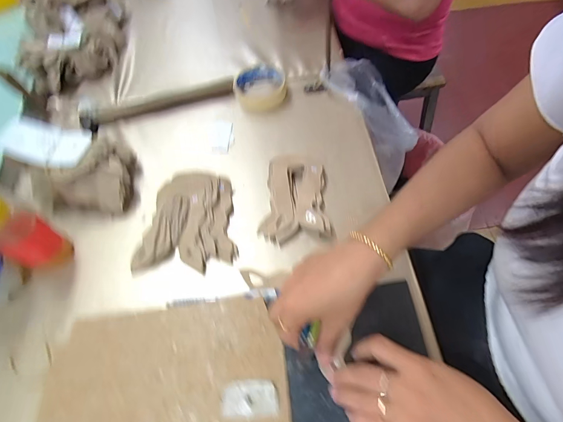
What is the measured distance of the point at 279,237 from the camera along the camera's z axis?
441mm

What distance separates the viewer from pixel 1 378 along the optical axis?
393mm

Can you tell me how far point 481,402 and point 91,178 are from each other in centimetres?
49.8

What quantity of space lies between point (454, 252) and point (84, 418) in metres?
0.486

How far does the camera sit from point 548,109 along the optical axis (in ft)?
0.837

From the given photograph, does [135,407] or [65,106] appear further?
[65,106]

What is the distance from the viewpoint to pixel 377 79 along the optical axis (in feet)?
2.205

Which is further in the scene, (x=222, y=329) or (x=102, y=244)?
(x=102, y=244)

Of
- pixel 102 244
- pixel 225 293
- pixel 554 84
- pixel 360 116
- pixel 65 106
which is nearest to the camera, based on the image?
pixel 554 84

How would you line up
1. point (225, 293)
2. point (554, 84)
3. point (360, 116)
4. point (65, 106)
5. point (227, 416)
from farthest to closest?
point (65, 106) → point (360, 116) → point (225, 293) → point (227, 416) → point (554, 84)

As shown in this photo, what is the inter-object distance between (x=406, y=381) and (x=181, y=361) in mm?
219

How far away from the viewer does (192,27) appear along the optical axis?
75.0 centimetres

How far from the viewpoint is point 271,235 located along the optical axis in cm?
44.5

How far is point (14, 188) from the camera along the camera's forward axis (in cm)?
46.3

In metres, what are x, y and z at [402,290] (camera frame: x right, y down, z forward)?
(0.138, 0.090, 0.379)

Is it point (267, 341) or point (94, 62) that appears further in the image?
point (94, 62)

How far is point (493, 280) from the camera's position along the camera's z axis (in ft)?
1.209

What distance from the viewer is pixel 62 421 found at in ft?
1.121

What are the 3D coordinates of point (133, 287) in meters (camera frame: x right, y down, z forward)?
(-0.176, 0.092, 0.428)

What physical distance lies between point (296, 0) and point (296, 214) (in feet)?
1.654

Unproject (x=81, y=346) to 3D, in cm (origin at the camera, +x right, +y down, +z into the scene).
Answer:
(-20.9, 14.2, 37.9)

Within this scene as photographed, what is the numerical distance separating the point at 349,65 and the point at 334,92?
0.075 meters

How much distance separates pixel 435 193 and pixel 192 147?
1.287 ft
